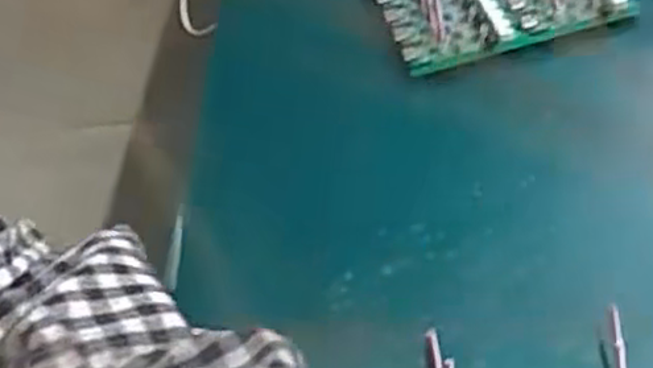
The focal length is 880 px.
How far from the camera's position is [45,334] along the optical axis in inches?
10.74

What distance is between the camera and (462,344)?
340mm

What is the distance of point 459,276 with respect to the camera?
0.361 m

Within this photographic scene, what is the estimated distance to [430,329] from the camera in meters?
0.342

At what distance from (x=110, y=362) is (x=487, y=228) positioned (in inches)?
6.60

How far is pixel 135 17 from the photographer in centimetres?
185.3

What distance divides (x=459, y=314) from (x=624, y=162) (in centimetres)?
10.5

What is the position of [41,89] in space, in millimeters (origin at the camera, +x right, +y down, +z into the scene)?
(-577, -202, 1933)

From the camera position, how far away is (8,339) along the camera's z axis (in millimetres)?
279

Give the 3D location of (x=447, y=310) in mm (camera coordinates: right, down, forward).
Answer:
(48, 49, 348)

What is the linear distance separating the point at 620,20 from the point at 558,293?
157 millimetres

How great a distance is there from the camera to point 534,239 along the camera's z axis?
36.7 centimetres

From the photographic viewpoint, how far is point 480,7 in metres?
0.433

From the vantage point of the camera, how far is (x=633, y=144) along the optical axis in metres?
0.383

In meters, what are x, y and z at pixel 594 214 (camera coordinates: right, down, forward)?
(0.115, 0.013, 0.368)
